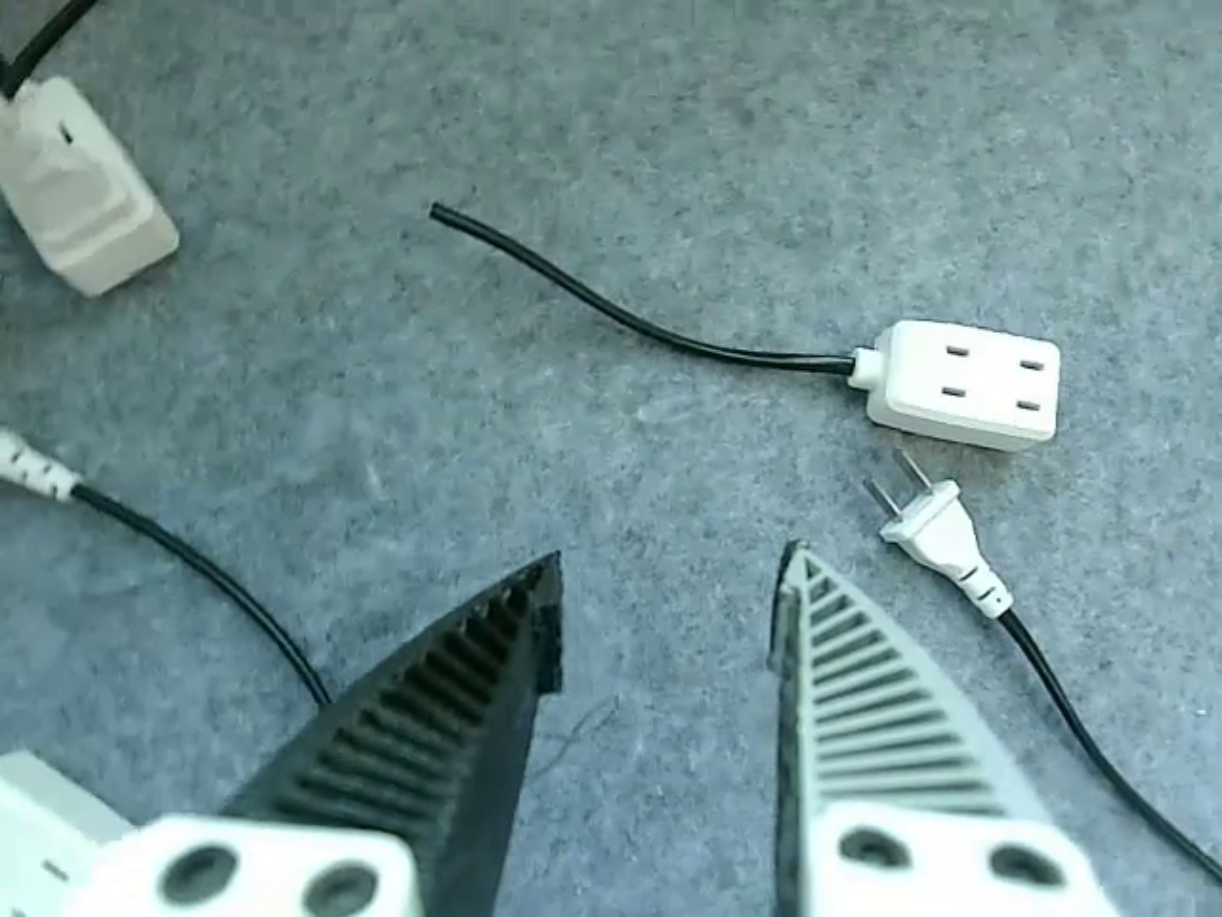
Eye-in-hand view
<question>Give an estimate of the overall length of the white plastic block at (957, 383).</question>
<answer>5.5 cm</answer>
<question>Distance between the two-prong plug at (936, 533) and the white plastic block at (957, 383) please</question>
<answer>4.2 cm</answer>
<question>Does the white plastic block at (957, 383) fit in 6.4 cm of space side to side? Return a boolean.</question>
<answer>true</answer>
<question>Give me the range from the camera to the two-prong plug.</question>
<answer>23.9 cm</answer>
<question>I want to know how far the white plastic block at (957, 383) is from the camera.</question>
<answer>23.6 cm</answer>
